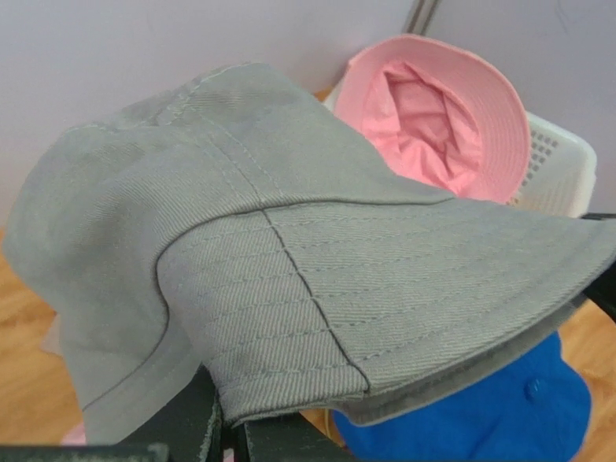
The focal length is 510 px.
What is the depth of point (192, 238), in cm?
11.6
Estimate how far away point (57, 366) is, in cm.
59.0
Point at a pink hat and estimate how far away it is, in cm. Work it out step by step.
Pixel: (431, 103)
Endpoints: (343, 80), (529, 148)
Size in the image = √((529 - 343)² + (148 - 80)²) = 198 px
Real size ≈ 27.2 cm
Depth = focal length × real size / size in the image = 510 × 27.2 / 198 = 70.1 cm
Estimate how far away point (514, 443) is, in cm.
35.0
